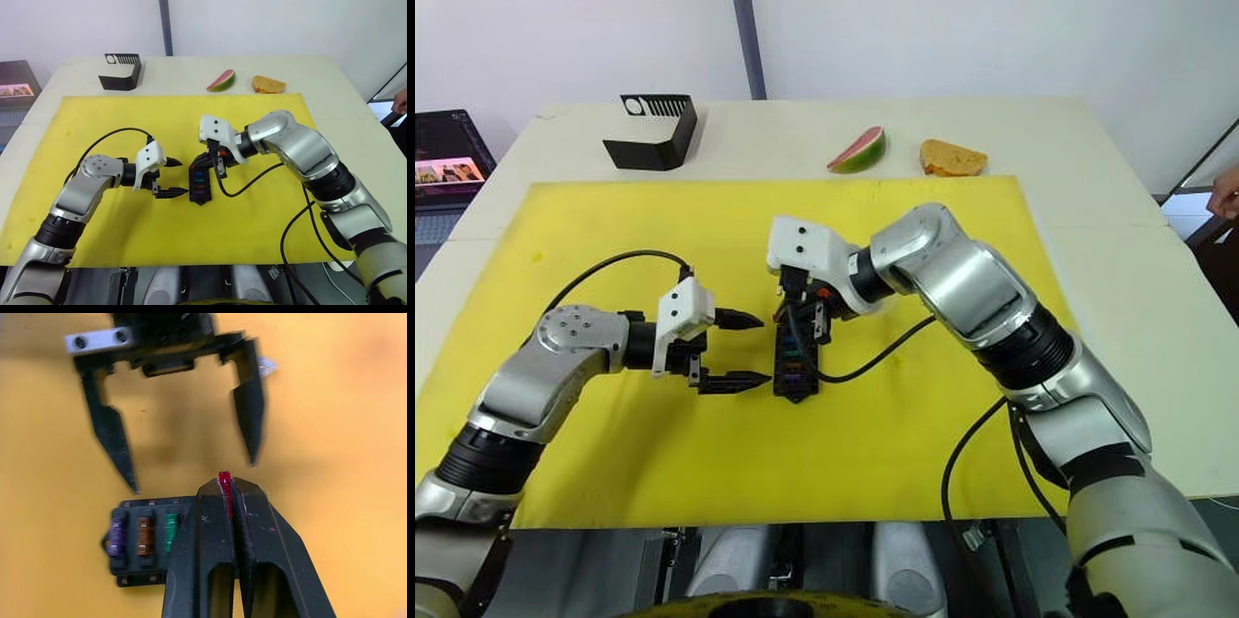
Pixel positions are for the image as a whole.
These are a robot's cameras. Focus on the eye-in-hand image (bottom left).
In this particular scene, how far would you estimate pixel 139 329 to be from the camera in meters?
0.117

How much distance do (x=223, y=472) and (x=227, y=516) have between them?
0.130 ft

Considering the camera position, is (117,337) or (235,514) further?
(117,337)

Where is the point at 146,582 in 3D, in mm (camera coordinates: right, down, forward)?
(-33, 71, 149)

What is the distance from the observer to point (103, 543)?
16.5cm

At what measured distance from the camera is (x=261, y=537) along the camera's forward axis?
0.064 m

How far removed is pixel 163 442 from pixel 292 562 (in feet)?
0.480

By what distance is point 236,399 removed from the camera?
15.8 cm

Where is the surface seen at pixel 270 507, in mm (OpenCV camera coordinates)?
(21, 13, 74)

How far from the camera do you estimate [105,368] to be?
12.8 cm

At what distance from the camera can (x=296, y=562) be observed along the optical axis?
61mm

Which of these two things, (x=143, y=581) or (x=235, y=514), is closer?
(x=235, y=514)

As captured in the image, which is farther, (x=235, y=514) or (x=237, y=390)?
(x=237, y=390)

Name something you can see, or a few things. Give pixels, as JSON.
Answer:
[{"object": "red fuse", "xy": [223, 483]}]

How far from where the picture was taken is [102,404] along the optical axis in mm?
132

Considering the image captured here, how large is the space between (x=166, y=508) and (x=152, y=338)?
0.095 m

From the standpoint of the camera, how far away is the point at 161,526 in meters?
0.148

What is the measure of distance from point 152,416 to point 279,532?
15.4 centimetres
